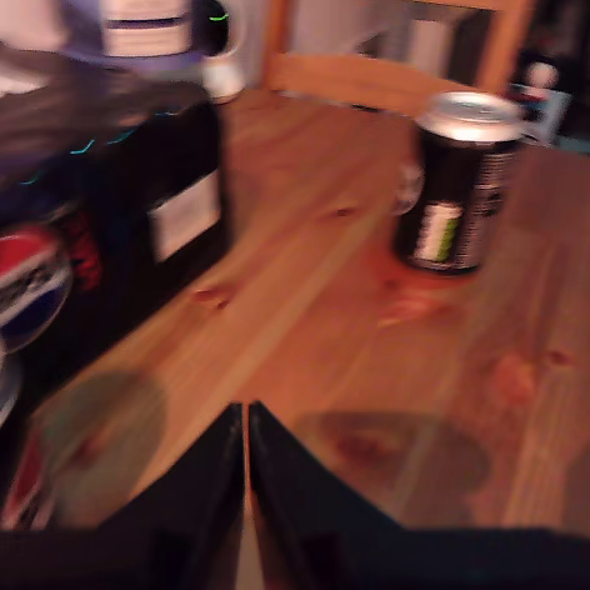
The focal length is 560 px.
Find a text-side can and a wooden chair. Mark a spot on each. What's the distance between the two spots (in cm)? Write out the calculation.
Text-side can: at (455, 185), depth ≈ 35.5 cm
Wooden chair: at (380, 73), depth ≈ 74.3 cm
Offset across the image ≈ 23.1 cm
Depth offset = 74.3 - 35.5 = 38.8 cm
Total distance = sqrt(offset across the image^2 + depth offset^2) = sqrt(23.1^2 + 38.8^2) = 45.2 cm
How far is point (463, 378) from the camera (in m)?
0.33
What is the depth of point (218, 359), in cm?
33.5
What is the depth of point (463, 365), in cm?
33.4
